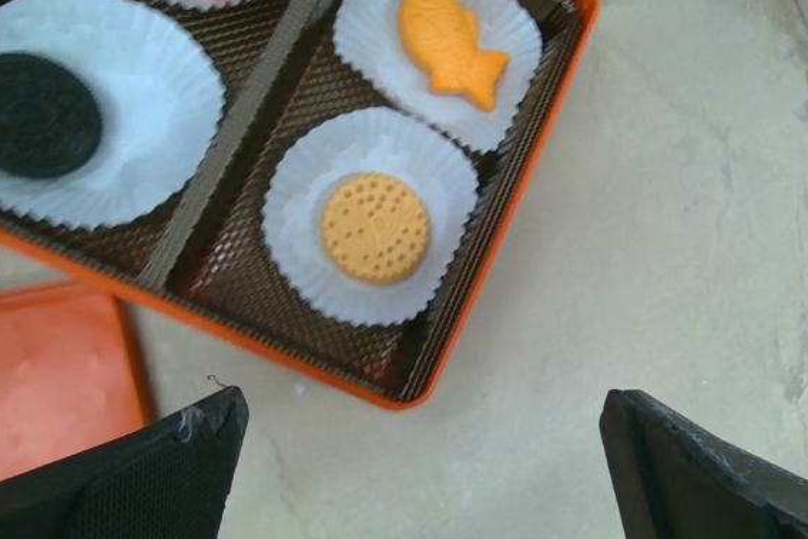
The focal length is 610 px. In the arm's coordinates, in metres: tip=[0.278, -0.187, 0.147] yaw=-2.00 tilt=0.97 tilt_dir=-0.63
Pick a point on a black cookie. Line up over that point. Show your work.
Black cookie: pixel (30, 119)
Going straight down, the gripper lands at: (384, 391)
Error right in the picture ≈ -0.127 m
Error up in the picture ≈ 0.098 m
Picture right, in the arm's axes = (cos(yaw), sin(yaw)) = (cos(-2.00), sin(-2.00)) = (-0.416, -0.909)
Picture up, in the arm's axes = (-sin(yaw), cos(yaw)) = (0.909, -0.416)
Move = error right · picture right + error up · picture up = -0.127 · (-0.416, -0.909) + 0.098 · (0.909, -0.416) = (0.142, 0.075) m
New position = tip + move = (0.278, -0.187) + (0.142, 0.075) = (0.420, -0.112) m
Length of the move = √(0.142² + 0.075²) = 0.161 m
Lined up before moving (within 0.02 m)? 0.161 ≥ 0.02, so no
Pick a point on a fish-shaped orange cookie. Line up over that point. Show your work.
Fish-shaped orange cookie: pixel (436, 23)
Going straight down, the gripper lands at: (384, 391)
Error right in the picture ≈ 0.024 m
Error up in the picture ≈ 0.162 m
Picture right, in the arm's axes = (cos(yaw), sin(yaw)) = (cos(-2.00), sin(-2.00)) = (-0.416, -0.909)
Picture up, in the arm's axes = (-sin(yaw), cos(yaw)) = (0.909, -0.416)
Move = error right · picture right + error up · picture up = 0.024 · (-0.416, -0.909) + 0.162 · (0.909, -0.416) = (0.137, -0.089) m
New position = tip + move = (0.278, -0.187) + (0.137, -0.089) = (0.415, -0.276) m
Length of the move = √(0.137² + (-0.089)²) = 0.163 m
Lined up before moving (within 0.02 m)? 0.163 ≥ 0.02, so no
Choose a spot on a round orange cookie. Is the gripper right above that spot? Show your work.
Round orange cookie: pixel (374, 214)
Going straight down, the gripper lands at: (384, 391)
Error right in the picture ≈ 0.000 m
Error up in the picture ≈ 0.075 m
Picture right, in the arm's axes = (cos(yaw), sin(yaw)) = (cos(-2.00), sin(-2.00)) = (-0.416, -0.909)
Picture up, in the arm's axes = (-sin(yaw), cos(yaw)) = (0.909, -0.416)
Move = error right · picture right + error up · picture up = 0.000 · (-0.416, -0.909) + 0.075 · (0.909, -0.416) = (0.068, -0.031) m
New position = tip + move = (0.278, -0.187) + (0.068, -0.031) = (0.346, -0.218) m
Length of the move = √(0.068² + (-0.031)²) = 0.075 m
Lined up (within 0.02 m)? 0.075 ≥ 0.02, so no
